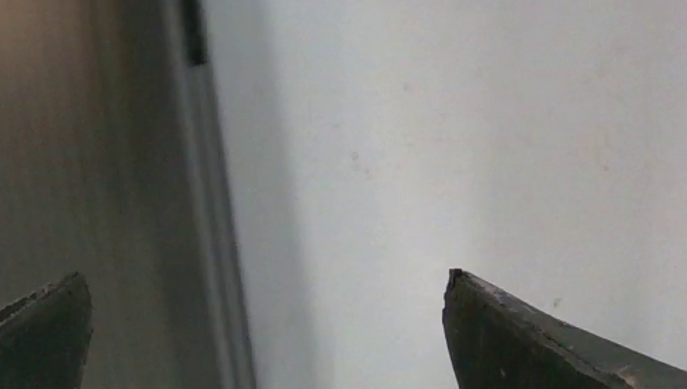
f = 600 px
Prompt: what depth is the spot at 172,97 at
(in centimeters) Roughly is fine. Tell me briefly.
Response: The depth of the spot at 172,97 is 17 centimeters.

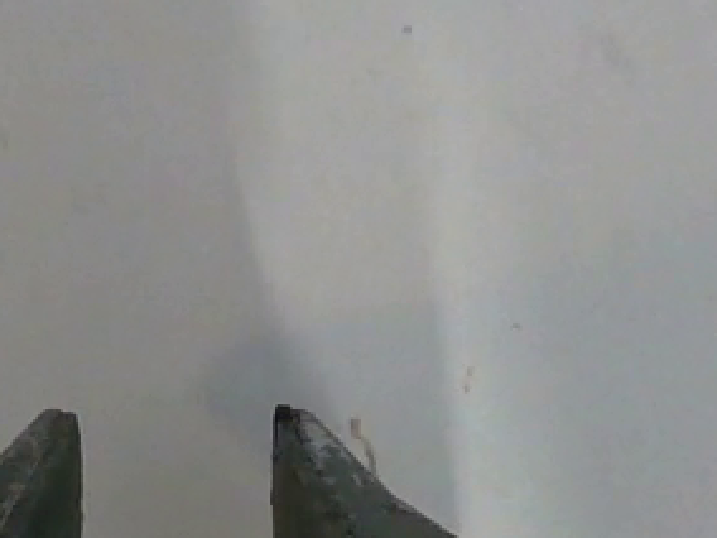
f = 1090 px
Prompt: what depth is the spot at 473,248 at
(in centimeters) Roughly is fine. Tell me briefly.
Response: The depth of the spot at 473,248 is 16 centimeters.

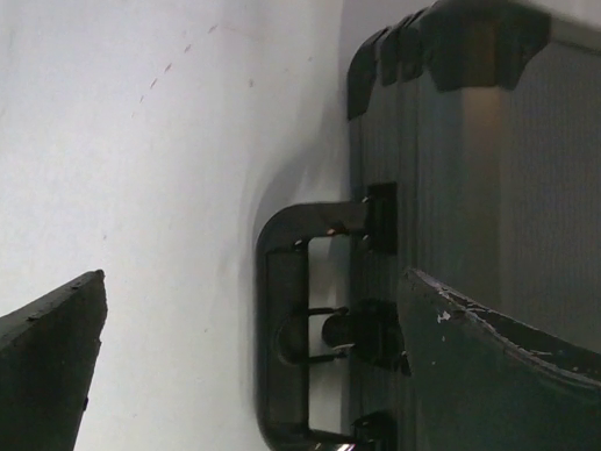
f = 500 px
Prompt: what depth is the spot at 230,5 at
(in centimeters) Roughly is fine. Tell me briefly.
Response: The depth of the spot at 230,5 is 26 centimeters.

